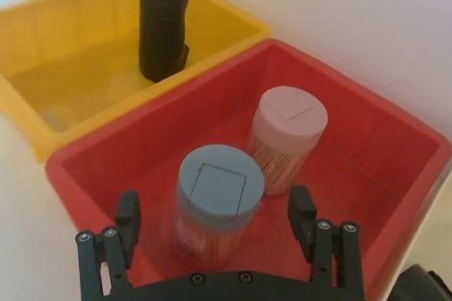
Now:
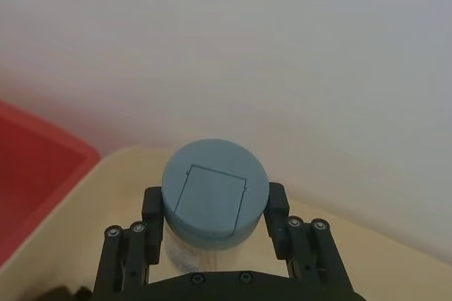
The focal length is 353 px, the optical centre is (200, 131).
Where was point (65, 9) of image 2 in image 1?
out of view
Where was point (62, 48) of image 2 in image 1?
[422, 29]
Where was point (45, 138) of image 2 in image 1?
[390, 116]
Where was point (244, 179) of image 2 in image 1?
moved
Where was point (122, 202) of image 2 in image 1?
[441, 196]
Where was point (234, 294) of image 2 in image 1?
on the gripper
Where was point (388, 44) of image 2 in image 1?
out of view
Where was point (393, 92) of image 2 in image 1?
out of view
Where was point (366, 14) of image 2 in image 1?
out of view
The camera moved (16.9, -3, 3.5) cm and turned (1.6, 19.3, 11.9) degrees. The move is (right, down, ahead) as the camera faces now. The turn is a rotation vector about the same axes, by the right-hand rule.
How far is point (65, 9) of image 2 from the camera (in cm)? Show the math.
Match in image 1: out of view, so can't triangulate
Depth by eye ≈ 25.9 cm
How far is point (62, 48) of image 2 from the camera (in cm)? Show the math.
Match in image 1: (422, 29)
Lens distortion: small
Without the rotation = (422, 29) rotated by (-1.6, -19.3, -11.9) degrees = (260, 25)
Shift in x = 260 - 62 = 198 px
Pixels from centre = 260 - 200 = 60 px
Depth = (focal length · move right - pixels from centre · move ahead) / shift = (353 · 16.9 - 60 · 3.5) / 198 = (5965.7 - 210) / 198 = 5755.7 / 198 = 29.1 cm
